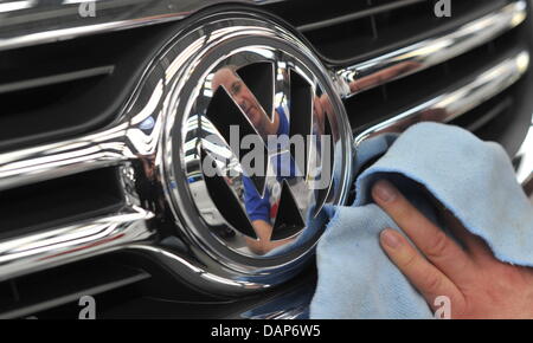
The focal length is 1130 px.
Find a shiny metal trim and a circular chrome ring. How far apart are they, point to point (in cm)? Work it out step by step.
Shiny metal trim: pixel (456, 97), depth ≈ 80.8 cm
Circular chrome ring: pixel (262, 111), depth ≈ 63.5 cm
Difference in the image plane ≈ 13.9 cm
Depth difference = 80.8 - 63.5 = 17.3 cm
Straight-line distance = sqrt(difference in the image plane^2 + depth difference^2) = sqrt(13.9^2 + 17.3^2) = 22.2 cm
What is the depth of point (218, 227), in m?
0.63
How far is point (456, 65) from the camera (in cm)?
85.0
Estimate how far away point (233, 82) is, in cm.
63.1
